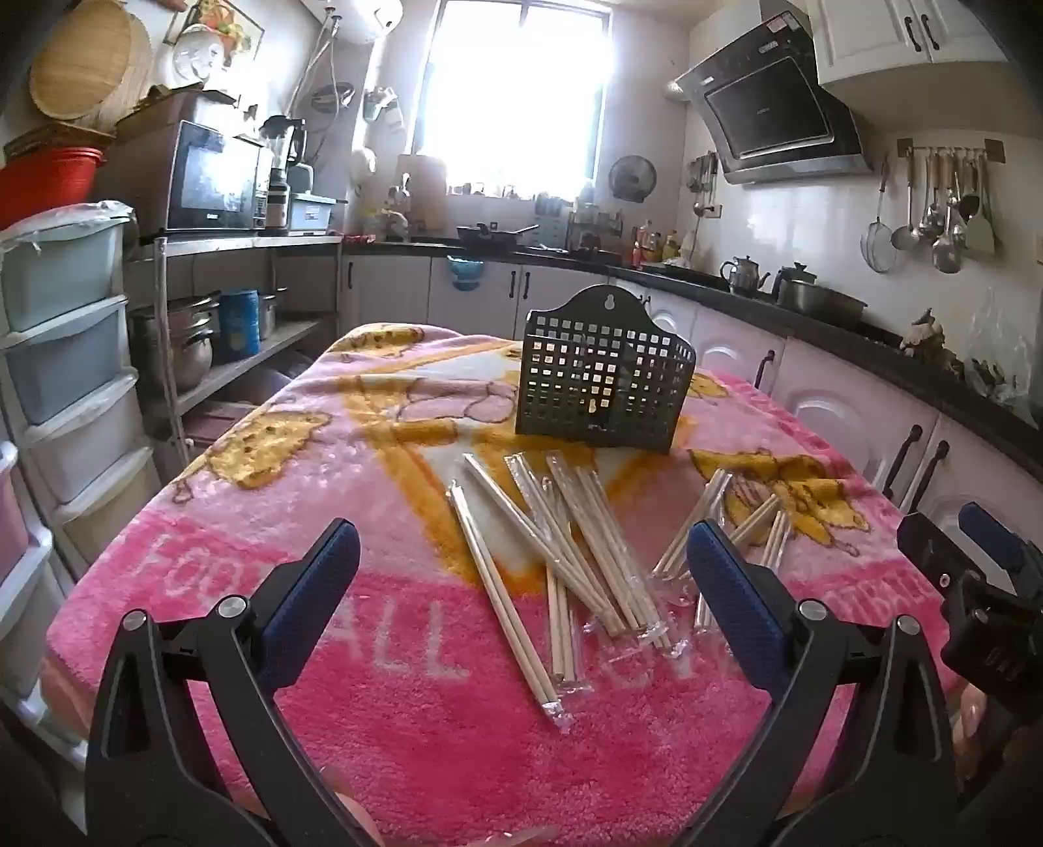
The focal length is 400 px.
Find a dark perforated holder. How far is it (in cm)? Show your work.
Pixel: (603, 382)
Opposite edges: (521, 359), (693, 374)
Apparent size = sqrt((693 - 521)**2 + (374 - 359)**2) = 173 px
Actual size ~ 17.6 cm
Distance = focal length * actual size / apparent size = 400 * 17.6 / 173 = 40.7 cm
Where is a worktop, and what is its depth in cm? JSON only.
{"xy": [405, 750], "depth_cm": 12.4}
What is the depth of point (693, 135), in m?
1.84
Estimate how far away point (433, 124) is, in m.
1.94
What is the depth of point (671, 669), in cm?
17.7
